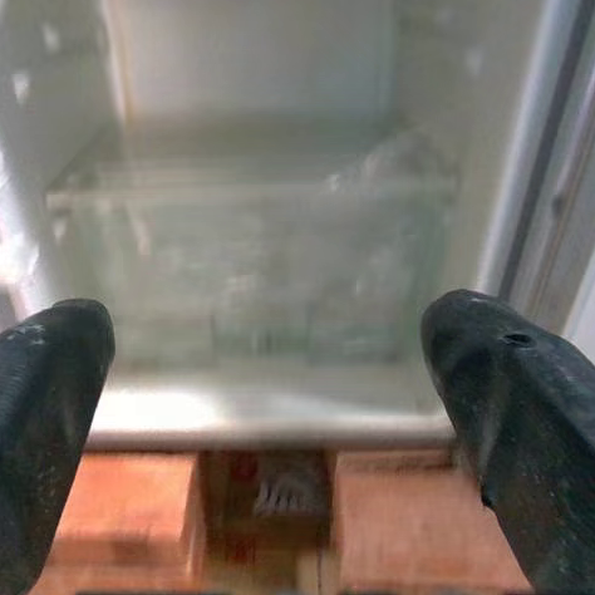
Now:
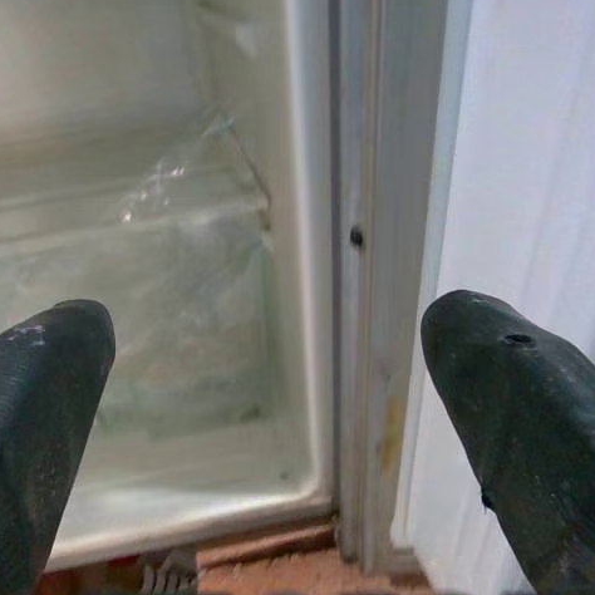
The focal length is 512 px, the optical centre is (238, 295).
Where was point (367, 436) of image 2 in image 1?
hidden
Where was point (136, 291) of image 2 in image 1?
[332, 241]
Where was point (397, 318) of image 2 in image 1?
[567, 270]
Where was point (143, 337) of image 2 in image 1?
[326, 278]
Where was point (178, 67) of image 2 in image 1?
[366, 71]
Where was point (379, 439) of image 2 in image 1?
hidden
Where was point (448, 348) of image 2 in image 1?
on the gripper
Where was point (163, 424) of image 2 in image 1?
[319, 355]
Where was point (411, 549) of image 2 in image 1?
hidden
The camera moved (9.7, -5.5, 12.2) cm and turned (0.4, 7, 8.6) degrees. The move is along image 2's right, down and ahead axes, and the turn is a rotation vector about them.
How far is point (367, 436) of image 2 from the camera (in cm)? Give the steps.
In image 1: hidden, so can't triangulate
Depth by eye ≈ 29.8 cm
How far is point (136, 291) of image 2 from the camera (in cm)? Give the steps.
In image 1: (332, 241)
Lens distortion: small
Without the rotation = (332, 241) rotated by (-0.4, -7, -8.6) degrees = (260, 237)
Shift in x = 260 − 136 = 124 px
Pixels from centre = 260 − 238 = 22 px
Depth = (focal length × move right − pixels from centre × move ahead) ÷ shift = (512 × 9.7 − 22 × 12.2) ÷ 124 = (4966.4 − 268.4) ÷ 124 = 4698 ÷ 124 = 37.9 cm
